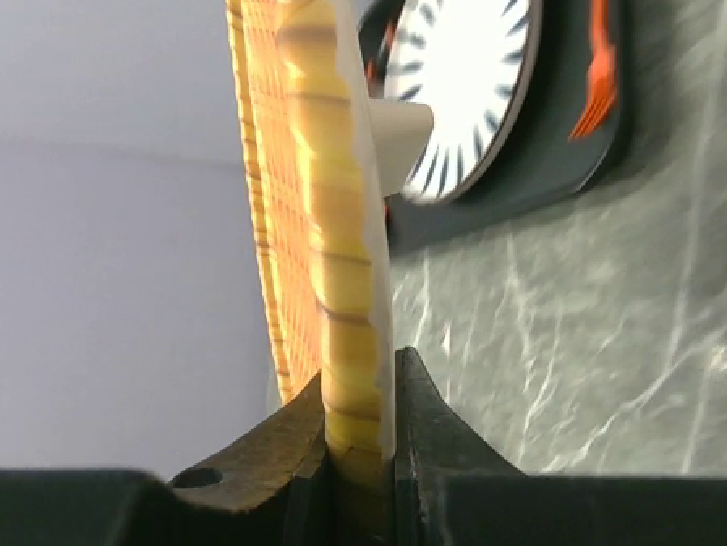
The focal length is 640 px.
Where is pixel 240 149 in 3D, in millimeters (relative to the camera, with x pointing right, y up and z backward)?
(-175, 176, -924)

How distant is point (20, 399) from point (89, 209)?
0.265m

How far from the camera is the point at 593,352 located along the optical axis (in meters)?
0.319

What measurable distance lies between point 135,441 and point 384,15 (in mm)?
638

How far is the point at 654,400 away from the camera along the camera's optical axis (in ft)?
0.922

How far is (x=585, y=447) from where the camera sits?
319mm

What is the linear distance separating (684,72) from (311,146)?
26.4cm

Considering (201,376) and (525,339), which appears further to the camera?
(201,376)

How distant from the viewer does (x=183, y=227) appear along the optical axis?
941 mm

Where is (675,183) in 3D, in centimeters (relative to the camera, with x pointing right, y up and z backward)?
(14.1, 4.0, -27.9)

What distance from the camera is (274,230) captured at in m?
0.260

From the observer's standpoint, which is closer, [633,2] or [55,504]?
[55,504]

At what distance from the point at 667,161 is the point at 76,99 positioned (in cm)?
70.4

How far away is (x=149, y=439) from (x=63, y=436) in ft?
0.348

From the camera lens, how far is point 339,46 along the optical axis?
79 millimetres

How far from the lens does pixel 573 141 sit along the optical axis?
0.339m

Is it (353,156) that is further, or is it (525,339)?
(525,339)

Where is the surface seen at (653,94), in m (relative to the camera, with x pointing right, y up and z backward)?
(0.138, 0.085, -0.295)

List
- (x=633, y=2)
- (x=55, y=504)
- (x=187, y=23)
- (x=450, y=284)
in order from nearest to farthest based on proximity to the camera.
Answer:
1. (x=55, y=504)
2. (x=633, y=2)
3. (x=450, y=284)
4. (x=187, y=23)

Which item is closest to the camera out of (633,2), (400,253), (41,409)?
(633,2)

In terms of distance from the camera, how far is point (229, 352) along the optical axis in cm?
93.5

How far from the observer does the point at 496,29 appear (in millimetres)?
412

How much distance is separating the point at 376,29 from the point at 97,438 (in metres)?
0.631
